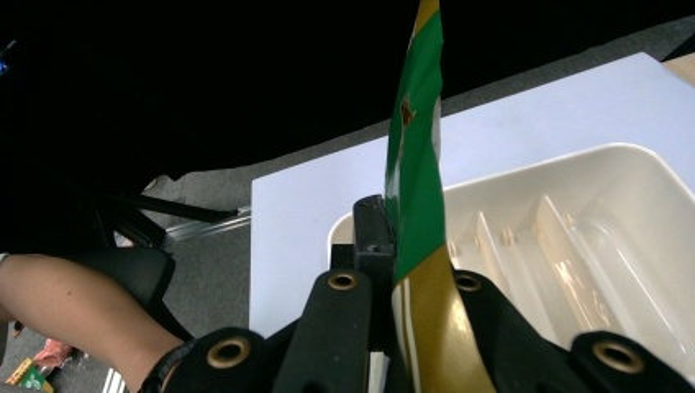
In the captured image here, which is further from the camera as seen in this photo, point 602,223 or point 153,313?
point 153,313

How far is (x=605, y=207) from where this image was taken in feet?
0.95

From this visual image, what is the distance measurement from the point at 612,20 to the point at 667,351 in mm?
1150

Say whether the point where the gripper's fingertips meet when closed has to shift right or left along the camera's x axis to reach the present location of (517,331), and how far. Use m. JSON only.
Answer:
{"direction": "right", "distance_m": 0.020}

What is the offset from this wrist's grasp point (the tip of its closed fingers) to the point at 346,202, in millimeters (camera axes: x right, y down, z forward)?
(-9, 0, 301)

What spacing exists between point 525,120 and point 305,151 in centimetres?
104.2

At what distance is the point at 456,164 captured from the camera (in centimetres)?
39.8

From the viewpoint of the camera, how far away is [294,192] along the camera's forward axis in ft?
1.47

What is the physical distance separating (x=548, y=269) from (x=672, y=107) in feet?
0.73

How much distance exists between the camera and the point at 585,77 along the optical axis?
1.340 feet

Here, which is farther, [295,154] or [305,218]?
[295,154]

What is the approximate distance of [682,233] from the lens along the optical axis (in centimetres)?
22.7

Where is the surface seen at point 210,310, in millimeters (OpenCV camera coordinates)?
(-457, 383, 1191)

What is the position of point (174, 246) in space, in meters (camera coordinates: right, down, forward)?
(-0.687, 0.201, 1.415)

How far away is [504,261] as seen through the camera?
12.42 inches

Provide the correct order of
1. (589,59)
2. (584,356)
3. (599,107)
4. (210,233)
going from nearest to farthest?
1. (584,356)
2. (599,107)
3. (589,59)
4. (210,233)

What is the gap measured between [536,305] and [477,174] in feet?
0.48

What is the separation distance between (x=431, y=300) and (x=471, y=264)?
11.06 inches

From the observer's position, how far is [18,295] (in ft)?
1.21

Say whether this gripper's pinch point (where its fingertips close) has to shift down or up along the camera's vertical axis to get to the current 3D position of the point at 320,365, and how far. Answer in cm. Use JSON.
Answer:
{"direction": "down", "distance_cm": 1.9}

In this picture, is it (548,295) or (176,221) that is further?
(176,221)

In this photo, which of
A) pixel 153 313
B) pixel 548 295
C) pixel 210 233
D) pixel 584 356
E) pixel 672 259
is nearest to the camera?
pixel 584 356

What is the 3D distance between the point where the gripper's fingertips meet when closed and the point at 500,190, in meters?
0.20

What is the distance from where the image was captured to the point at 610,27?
1053mm

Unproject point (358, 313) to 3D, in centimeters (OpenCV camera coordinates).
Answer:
(0.2, 2.1, 6.4)

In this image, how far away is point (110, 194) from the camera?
1.26 m

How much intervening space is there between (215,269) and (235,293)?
0.15m
